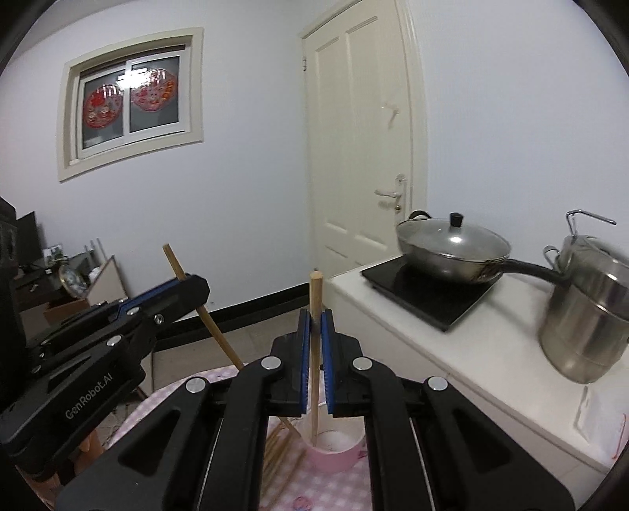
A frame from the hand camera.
**Question:** Find the distance between the surface at (484, 178) and the surface at (415, 276). Measure in inches. Answer in a sentence.
**Answer:** That's roughly 16.7 in.

**Question:** What's the camera's distance to the surface at (434, 173) in inches? Tell me briefly.
**Answer:** Roughly 31.1 in.

**Question:** What's the z-distance of the surface at (208, 432) from the camera in inches? Tell me briefly.
**Answer:** Close to 2.1 in.

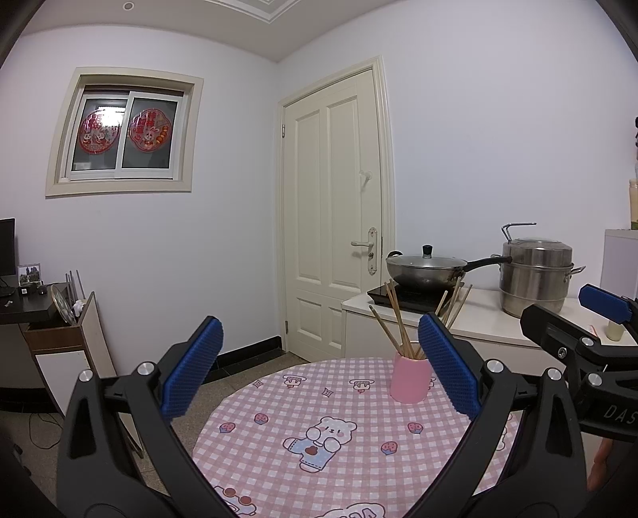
**Question:** Find the distance between the surface at (201, 148) and the surface at (486, 310). Measure in inches. Answer in a sentence.
**Answer:** That's roughly 70.0 in.

**Question:** What's the camera's distance to the surface at (155, 271) in inches? Tell me briefly.
**Answer:** Roughly 49.6 in.

**Question:** What's the z-distance of the surface at (426, 216) from the camera in inches? Tell me briefly.
**Answer:** Close to 42.8 in.

